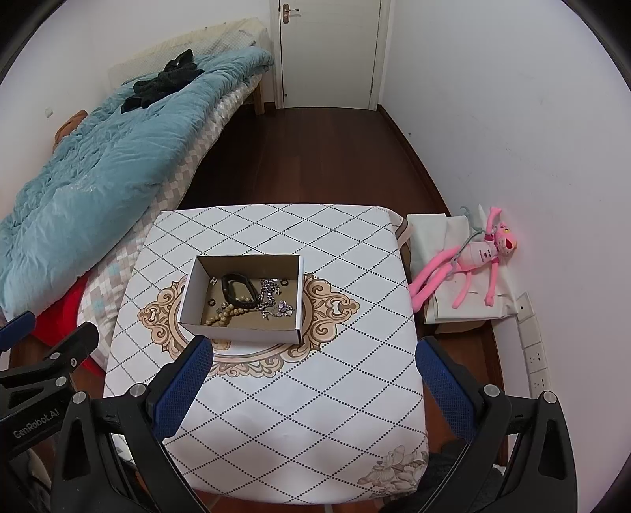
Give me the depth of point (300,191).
47.6in
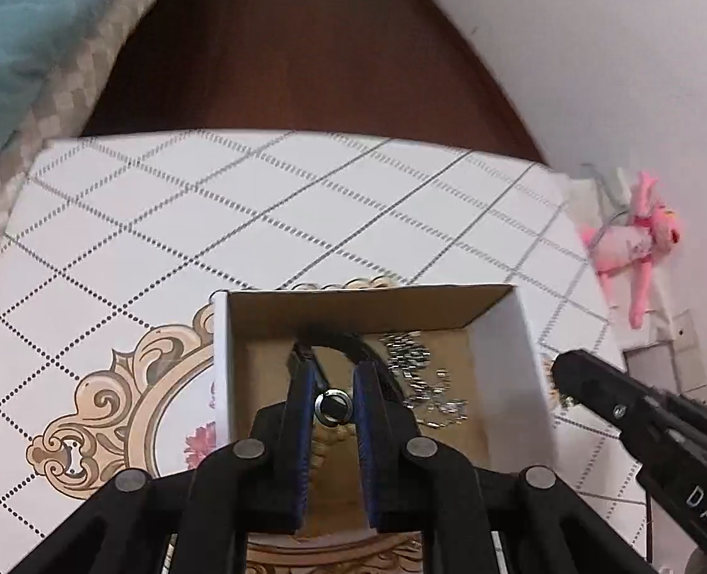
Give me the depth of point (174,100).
35.3in
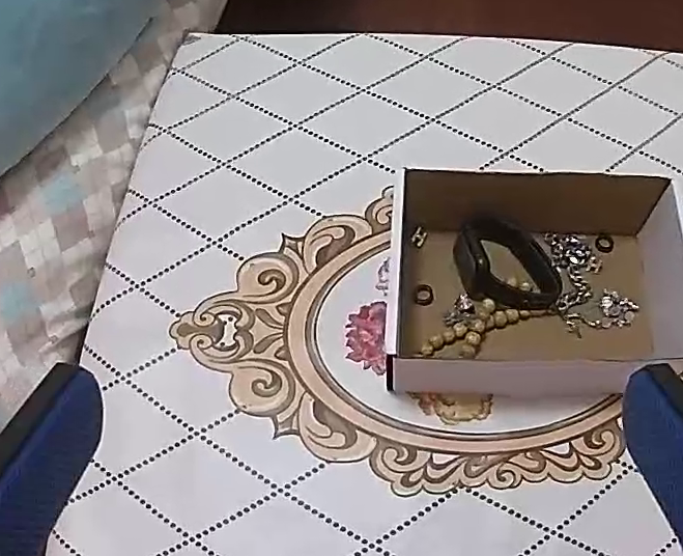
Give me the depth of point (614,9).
44.1in
